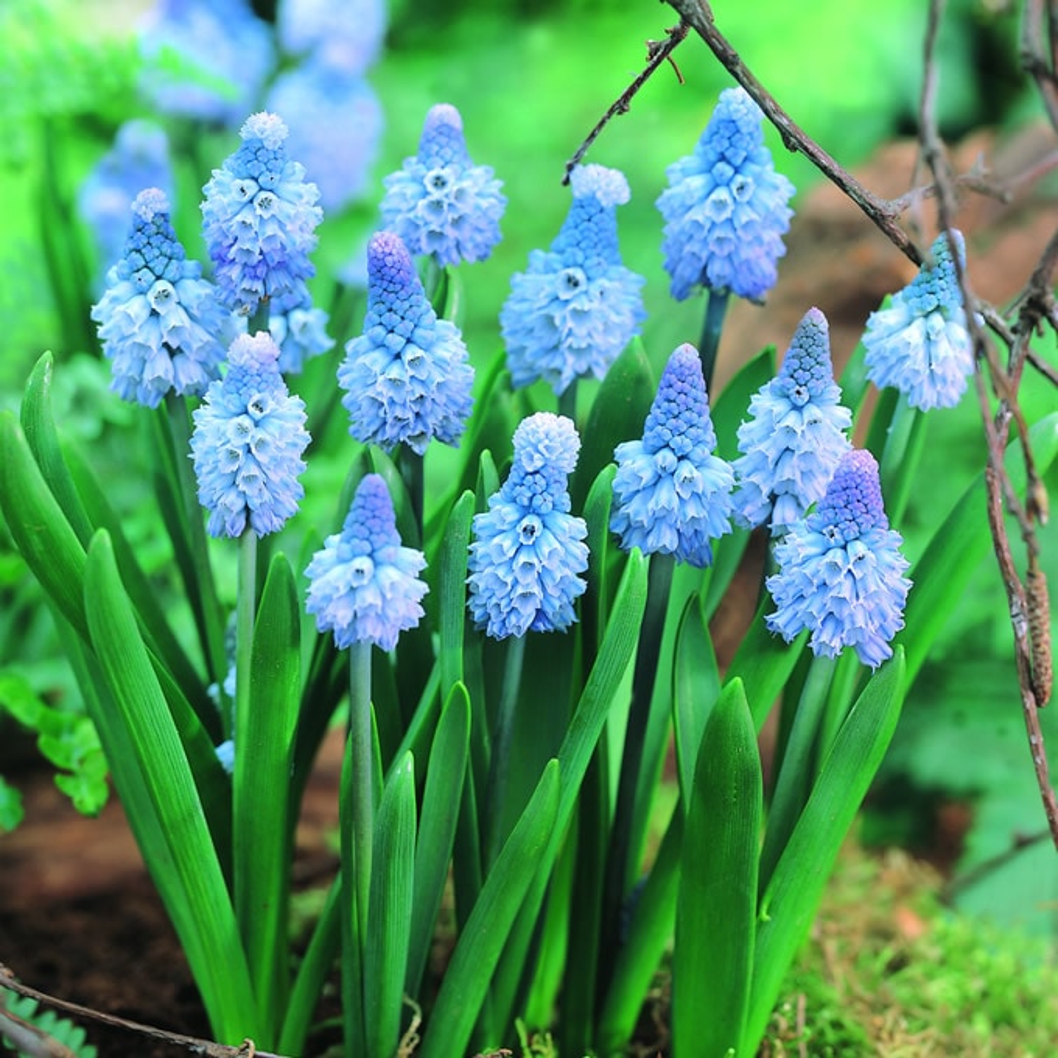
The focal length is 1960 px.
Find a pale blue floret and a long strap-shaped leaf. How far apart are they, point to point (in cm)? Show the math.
Pale blue floret: pixel (574, 291), depth ≈ 33.4 cm
Long strap-shaped leaf: pixel (168, 803), depth ≈ 32.3 cm
Gap across the image ≈ 10.9 cm
Depth gap = 33.4 - 32.3 = 1.1 cm
Straight-line distance = √(gap across the image² + depth gap²) = √(10.9² + 1.1²) = 11.0 cm
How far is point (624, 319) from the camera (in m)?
0.341
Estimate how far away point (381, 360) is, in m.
0.312
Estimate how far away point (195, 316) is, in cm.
32.0
